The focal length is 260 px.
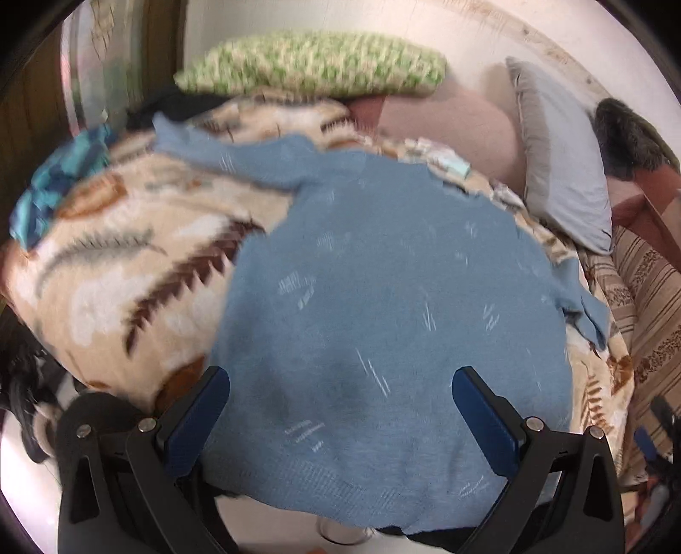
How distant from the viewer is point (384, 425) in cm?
19.7

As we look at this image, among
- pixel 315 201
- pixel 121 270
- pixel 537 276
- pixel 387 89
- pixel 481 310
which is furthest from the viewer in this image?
pixel 387 89

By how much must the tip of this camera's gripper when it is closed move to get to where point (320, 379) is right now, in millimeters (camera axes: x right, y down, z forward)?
(-15, 32, 65)

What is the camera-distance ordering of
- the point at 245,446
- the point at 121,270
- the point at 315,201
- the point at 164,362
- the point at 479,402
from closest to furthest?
the point at 479,402, the point at 245,446, the point at 164,362, the point at 121,270, the point at 315,201

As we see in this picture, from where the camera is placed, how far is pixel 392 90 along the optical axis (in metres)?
0.494

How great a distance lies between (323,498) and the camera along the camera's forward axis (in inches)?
6.41

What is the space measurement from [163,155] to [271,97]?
1.050 ft

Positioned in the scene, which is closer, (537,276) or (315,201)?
(315,201)

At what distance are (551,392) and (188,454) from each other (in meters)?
0.407

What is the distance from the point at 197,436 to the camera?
0.072 meters

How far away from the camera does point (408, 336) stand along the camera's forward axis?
24.5cm

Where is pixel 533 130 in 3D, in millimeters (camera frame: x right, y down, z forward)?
(506, -426, 439)

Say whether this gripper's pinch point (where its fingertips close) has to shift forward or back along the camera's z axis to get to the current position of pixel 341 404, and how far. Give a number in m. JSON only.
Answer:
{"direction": "forward", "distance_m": 0.065}

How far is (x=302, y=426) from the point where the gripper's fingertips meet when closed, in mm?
93

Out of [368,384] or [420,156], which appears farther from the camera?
[420,156]

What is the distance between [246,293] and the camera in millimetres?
201

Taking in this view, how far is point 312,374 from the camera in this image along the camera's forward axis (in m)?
0.195

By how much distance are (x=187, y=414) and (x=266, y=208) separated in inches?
11.83

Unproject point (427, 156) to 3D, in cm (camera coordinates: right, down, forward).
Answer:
(21.5, -33.4, 54.7)

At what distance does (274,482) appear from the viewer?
162 mm

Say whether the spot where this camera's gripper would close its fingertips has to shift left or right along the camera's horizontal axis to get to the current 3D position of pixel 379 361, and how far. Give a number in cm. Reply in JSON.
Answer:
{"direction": "right", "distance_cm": 3.6}

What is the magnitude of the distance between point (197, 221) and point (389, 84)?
1.748 ft

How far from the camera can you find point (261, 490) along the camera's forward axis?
156 millimetres

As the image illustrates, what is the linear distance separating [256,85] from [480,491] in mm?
850

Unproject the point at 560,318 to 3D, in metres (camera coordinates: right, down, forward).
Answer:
(0.391, 0.044, 0.337)

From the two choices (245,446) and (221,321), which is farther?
(221,321)

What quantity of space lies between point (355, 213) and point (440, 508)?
1.172ft
